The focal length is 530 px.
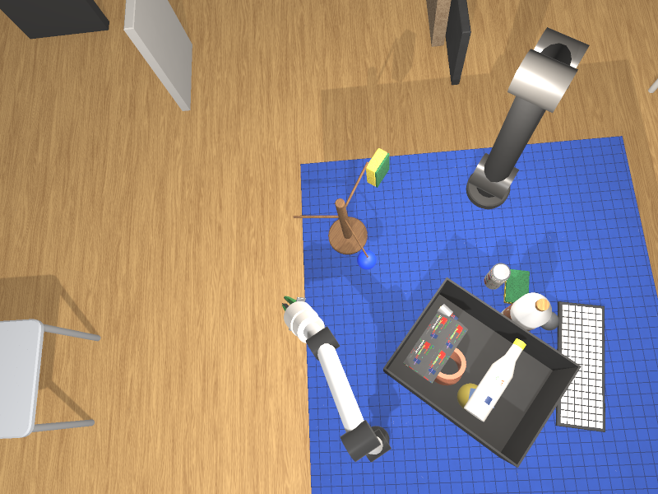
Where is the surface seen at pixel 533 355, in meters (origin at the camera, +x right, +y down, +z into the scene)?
(0.595, 0.315, 1.533)

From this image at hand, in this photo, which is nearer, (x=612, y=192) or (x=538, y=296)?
(x=538, y=296)

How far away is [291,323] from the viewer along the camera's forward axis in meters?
1.348

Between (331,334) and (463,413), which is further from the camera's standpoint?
(463,413)

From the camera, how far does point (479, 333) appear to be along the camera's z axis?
1591 millimetres

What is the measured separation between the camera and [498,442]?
4.935 ft

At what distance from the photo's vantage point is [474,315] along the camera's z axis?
1585 millimetres

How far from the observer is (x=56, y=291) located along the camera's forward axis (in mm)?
2579

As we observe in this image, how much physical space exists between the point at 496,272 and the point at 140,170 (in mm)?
1943

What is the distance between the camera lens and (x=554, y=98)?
1138mm

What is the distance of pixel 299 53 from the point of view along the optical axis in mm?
2795

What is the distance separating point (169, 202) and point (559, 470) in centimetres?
204.5

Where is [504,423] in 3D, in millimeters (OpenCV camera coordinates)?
(506, 508, 1516)

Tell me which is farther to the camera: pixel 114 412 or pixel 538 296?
pixel 114 412

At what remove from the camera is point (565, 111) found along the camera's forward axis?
2.548 meters

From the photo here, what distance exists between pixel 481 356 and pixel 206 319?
135.8 centimetres

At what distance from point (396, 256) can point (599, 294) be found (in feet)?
2.020
